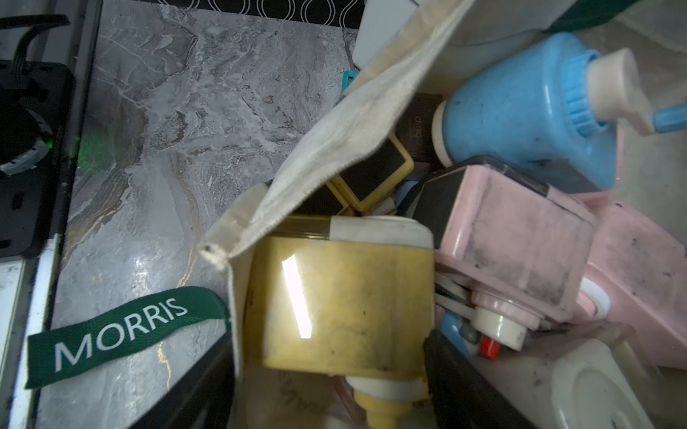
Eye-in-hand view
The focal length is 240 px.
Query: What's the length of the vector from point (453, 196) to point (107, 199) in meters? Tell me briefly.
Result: Between point (453, 196) and point (107, 199), the distance is 0.290 metres.
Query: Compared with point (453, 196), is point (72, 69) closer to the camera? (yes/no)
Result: no
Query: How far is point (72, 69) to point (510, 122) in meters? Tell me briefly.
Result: As the crow flies, point (72, 69) to point (510, 122) is 0.412 metres.
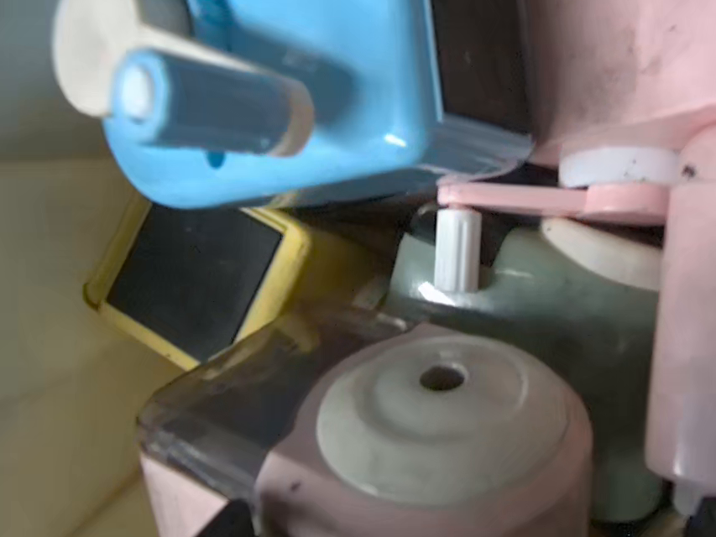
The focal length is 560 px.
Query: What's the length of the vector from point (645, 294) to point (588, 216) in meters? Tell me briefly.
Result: Between point (645, 294) and point (588, 216), the distance is 0.023 metres.
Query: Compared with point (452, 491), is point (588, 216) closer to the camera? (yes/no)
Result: no
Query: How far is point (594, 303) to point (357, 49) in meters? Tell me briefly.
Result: As the crow flies, point (594, 303) to point (357, 49) is 0.086 metres.
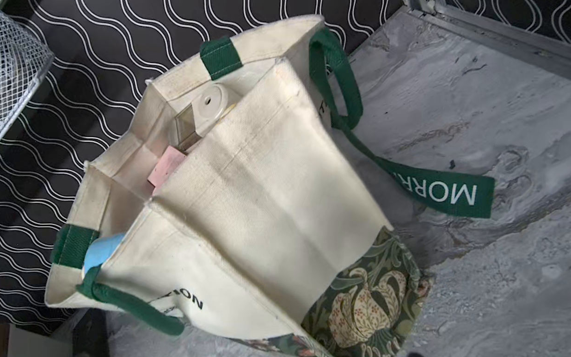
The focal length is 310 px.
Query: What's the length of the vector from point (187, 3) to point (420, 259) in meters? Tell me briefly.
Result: Between point (187, 3) and point (420, 259), the distance is 0.437 metres.
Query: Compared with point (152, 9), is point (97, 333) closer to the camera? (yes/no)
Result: no
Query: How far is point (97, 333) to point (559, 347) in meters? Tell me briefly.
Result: As the crow flies, point (97, 333) to point (559, 347) is 0.631 metres.
